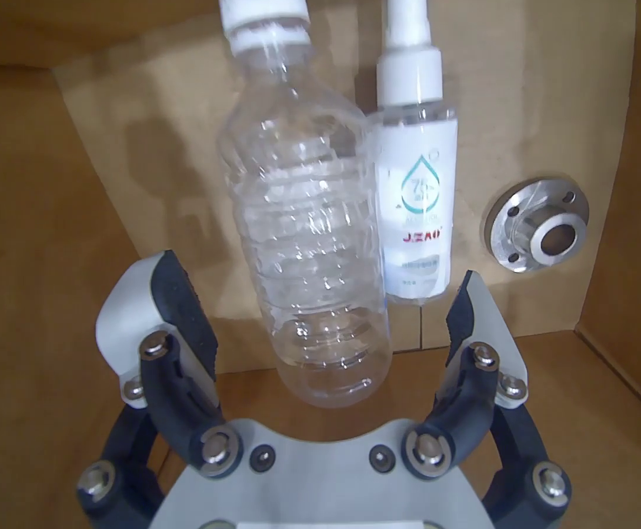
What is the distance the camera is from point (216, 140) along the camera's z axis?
14.9cm

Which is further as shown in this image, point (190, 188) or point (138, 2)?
point (190, 188)

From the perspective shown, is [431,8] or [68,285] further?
[68,285]

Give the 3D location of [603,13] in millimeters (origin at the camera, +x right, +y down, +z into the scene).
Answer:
(134, -119, 111)

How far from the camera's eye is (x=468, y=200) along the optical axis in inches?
6.29

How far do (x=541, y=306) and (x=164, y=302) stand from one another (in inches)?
9.06

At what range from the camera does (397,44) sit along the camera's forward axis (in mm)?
104

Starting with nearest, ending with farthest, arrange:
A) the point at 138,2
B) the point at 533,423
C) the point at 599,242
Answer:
the point at 533,423
the point at 138,2
the point at 599,242

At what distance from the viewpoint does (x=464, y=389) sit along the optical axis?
7.4cm

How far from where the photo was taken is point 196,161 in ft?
0.508

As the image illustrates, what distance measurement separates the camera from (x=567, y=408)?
15.4 cm

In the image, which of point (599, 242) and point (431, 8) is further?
point (599, 242)

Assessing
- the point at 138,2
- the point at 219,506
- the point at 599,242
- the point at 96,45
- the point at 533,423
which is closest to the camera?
the point at 219,506

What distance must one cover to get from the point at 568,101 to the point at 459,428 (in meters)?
0.168

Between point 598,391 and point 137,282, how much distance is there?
250mm

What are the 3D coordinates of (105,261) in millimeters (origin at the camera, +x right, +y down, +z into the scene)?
(-127, -2, 163)

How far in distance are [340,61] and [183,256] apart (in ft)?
0.476

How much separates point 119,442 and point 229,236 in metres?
0.121

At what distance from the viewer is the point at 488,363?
8.1 cm

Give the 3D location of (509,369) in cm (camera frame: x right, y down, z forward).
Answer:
(5.8, 3.2, 8.4)

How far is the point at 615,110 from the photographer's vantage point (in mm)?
131

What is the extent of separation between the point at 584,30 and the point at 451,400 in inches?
7.06

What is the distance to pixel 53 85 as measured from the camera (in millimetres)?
135
